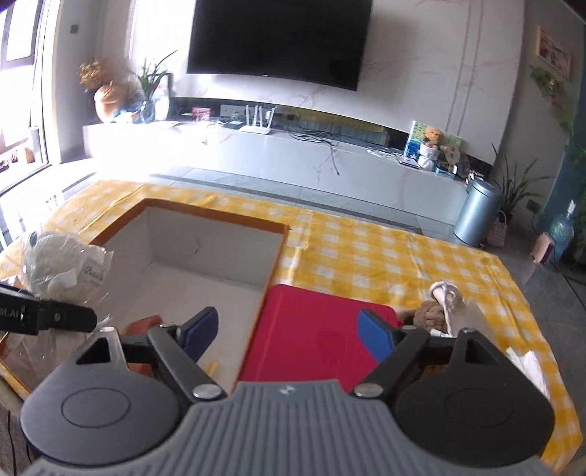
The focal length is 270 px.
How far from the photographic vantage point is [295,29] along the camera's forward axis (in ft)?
4.318

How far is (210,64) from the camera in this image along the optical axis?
152.0 centimetres

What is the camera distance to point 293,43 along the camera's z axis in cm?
137.3

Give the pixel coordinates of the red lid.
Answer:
[314,340]

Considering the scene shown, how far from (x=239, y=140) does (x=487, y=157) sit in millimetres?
1793

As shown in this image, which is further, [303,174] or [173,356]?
[303,174]

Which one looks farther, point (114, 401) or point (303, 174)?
point (303, 174)

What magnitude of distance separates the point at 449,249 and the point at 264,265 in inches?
18.09

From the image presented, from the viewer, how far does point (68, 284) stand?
0.133 m

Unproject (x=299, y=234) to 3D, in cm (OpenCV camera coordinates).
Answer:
(1.9, -2.3, 51.9)

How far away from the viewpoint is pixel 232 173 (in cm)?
178.8

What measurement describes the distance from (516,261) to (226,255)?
1.978m

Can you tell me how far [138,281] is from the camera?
0.358m

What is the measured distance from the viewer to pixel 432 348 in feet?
0.260

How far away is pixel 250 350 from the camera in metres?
0.184

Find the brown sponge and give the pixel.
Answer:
(144, 323)

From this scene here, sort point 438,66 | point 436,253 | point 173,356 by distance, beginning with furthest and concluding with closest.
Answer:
point 438,66 → point 436,253 → point 173,356

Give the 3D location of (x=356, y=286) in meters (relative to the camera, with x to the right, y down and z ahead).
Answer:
(0.108, 0.063, 0.429)

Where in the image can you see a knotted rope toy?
(436, 311)

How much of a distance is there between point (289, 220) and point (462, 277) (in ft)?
1.261
